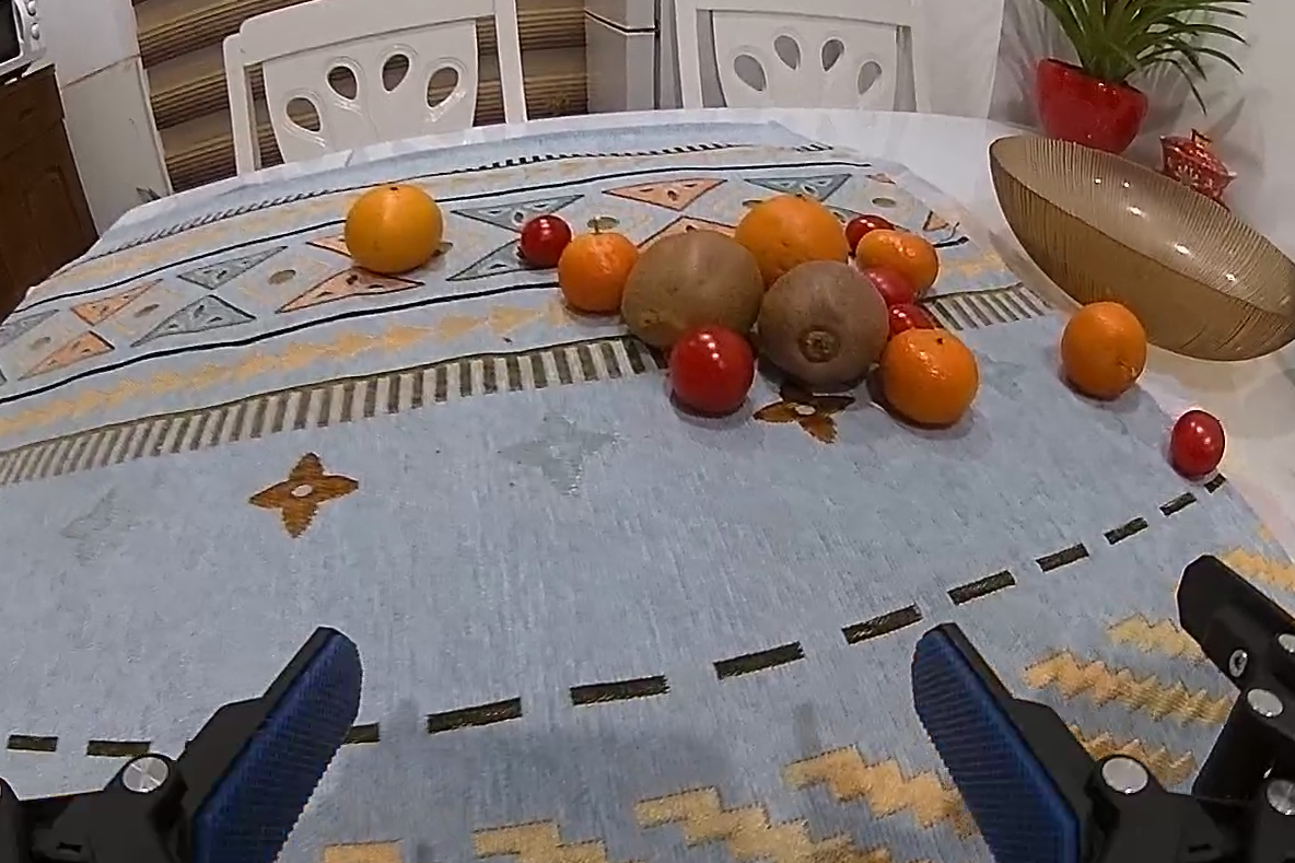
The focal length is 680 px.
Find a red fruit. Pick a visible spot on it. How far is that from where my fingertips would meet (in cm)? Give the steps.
Where the fingertips would meet: pixel (630, 620), depth ≈ 13.1 cm
Red fruit: pixel (713, 358), depth ≈ 24.9 cm
Ahead = object depth − fingertip depth = 24.9 − 13.1 = 11.8 cm
Right of the fingertips ≈ 3.1 cm
Down from the fingertips ≈ -6.7 cm
Total distance = √(ahead² + right² + down²) = √(11.8² + 3.1² + (-6.7)²) = 13.9 cm
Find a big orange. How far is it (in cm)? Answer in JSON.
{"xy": [397, 220], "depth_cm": 33.7}
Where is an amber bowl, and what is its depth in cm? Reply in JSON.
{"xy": [1192, 294], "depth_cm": 25.1}
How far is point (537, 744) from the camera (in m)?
0.161
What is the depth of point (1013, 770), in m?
0.071
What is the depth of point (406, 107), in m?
0.703
